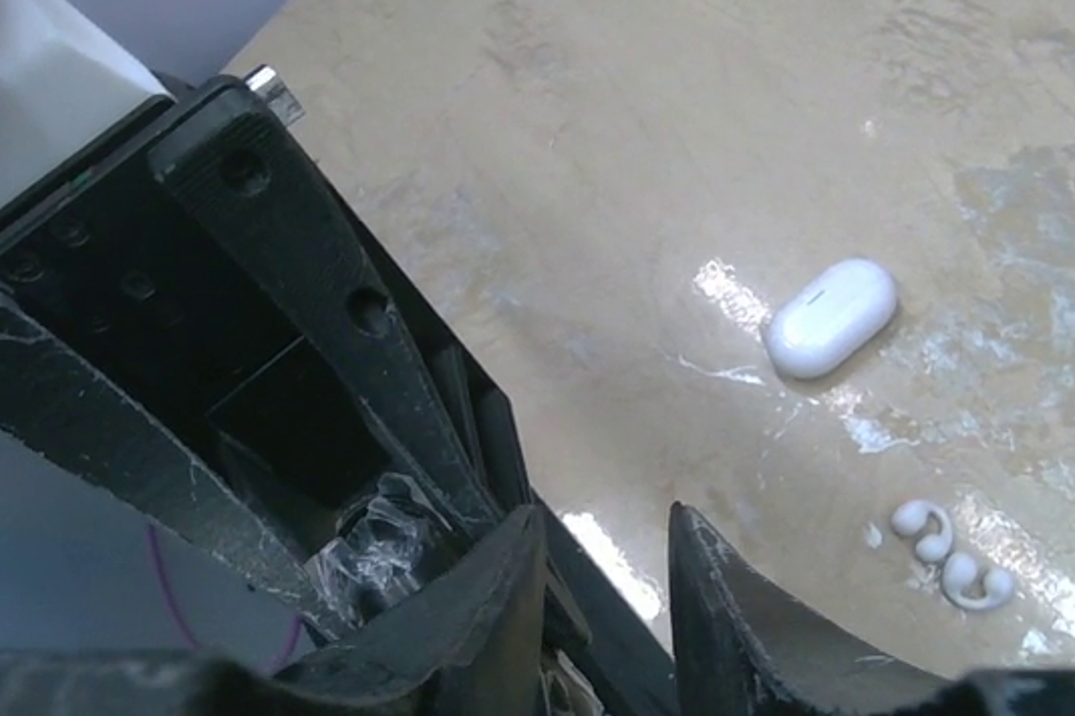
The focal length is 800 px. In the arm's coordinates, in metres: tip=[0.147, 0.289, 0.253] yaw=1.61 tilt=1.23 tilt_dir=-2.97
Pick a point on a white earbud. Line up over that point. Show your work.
White earbud: at (912, 515)
Spot straight below the gripper: (786, 626)
Offset right in the picture ~ 0.060 m
Offset up in the picture ~ 0.044 m
Picture right, in the arm's axes = (cos(yaw), sin(yaw)) = (cos(1.61), sin(1.61)) = (-0.039, 0.999)
Picture up, in the arm's axes = (-sin(yaw), cos(yaw)) = (-0.999, -0.039)
Move = offset right * picture right + offset up * picture up = 0.060 * (-0.039, 0.999) + 0.044 * (-0.999, -0.039) = (-0.046, 0.058) m
New position = tip + move = (0.147, 0.289) + (-0.046, 0.058) = (0.101, 0.347) m
Distance to move = sqrt((-0.046)**2 + 0.058**2) = 0.074 m
Lined up to begin with (within 0.02 m)? 0.074 >= 0.02, so no
